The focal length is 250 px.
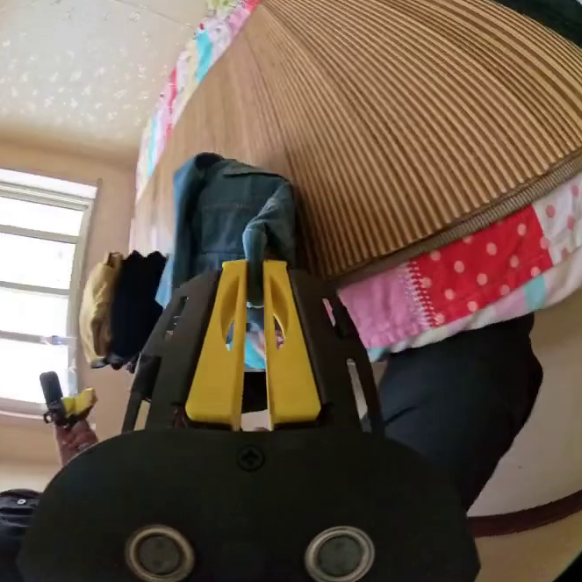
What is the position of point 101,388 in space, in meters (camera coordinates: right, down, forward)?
(-1.316, 0.738, 1.363)

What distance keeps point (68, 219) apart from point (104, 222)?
448 millimetres

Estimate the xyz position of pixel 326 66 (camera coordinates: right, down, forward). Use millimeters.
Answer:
(68, -328, 274)

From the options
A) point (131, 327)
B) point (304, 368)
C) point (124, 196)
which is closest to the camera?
point (304, 368)

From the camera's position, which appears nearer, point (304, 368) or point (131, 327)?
point (304, 368)

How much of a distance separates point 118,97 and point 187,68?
0.822m

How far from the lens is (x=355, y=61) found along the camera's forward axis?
0.242 meters

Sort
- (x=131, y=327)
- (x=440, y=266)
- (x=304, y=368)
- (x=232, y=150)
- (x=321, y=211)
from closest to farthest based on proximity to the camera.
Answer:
1. (x=304, y=368)
2. (x=440, y=266)
3. (x=321, y=211)
4. (x=232, y=150)
5. (x=131, y=327)

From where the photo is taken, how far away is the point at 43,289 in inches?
50.59

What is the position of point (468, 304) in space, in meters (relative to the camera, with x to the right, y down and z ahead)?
(0.157, 0.014, 0.192)

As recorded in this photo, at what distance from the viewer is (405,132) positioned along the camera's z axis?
21.2 centimetres

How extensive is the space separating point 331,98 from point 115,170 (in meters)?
2.273

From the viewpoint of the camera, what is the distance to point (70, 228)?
1534 millimetres

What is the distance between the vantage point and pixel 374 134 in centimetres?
23.6

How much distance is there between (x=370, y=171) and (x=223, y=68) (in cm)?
68.3

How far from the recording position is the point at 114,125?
1.352m

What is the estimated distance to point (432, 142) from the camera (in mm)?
196

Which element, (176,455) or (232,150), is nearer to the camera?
(176,455)

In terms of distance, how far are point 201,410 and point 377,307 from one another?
21.0cm

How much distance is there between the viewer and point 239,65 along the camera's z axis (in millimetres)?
472

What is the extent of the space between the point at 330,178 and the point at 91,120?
7.165 ft

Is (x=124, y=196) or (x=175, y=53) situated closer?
(x=175, y=53)

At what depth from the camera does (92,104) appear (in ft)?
3.579
